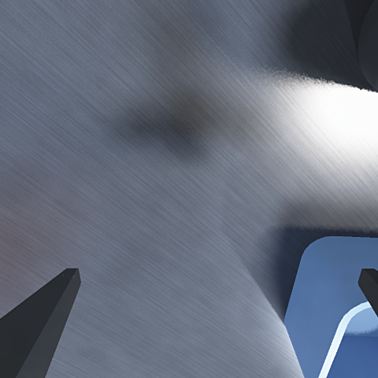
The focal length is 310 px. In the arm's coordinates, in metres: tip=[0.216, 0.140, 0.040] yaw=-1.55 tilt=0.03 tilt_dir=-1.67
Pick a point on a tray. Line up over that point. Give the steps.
Tray: pixel (364, 336)
Going straight down, the gripper lands at: (203, 179)
Offset right in the picture ≈ 0.113 m
Offset up in the picture ≈ -0.116 m
Picture right, in the arm's axes = (cos(yaw), sin(yaw)) = (cos(-1.55), sin(-1.55)) = (0.021, -1.000)
Picture up, in the arm's axes = (-sin(yaw), cos(yaw)) = (1.000, 0.021)
Move = offset right × picture right + offset up × picture up = 0.113 × (0.021, -1.000) + (-0.116) × (1.000, 0.021) = (-0.114, -0.115) m
Goal = tip + move = (0.216, 0.140) + (-0.114, -0.115) = (0.102, 0.025) m
Length of the move = √((-0.114)² + (-0.115)²) = 0.162 m
Lined up before the move (within 0.02 m)? 0.162 ≥ 0.02, so no
